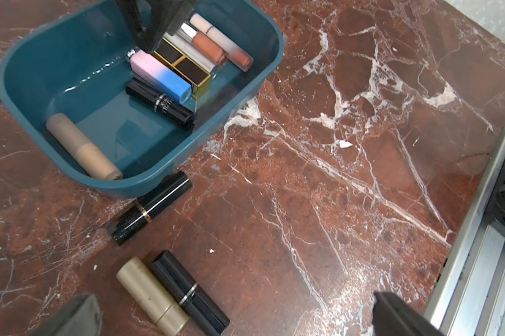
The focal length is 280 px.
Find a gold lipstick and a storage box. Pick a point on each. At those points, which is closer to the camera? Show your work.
Gold lipstick: pixel (153, 302), depth ≈ 21.9 cm
Storage box: pixel (75, 88), depth ≈ 30.1 cm
Depths: 21.9 < 30.1
Closer: gold lipstick
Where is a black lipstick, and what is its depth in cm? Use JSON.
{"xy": [189, 295], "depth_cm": 22.5}
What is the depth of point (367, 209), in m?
0.306
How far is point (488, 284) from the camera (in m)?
0.293
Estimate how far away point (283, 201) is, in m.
0.293
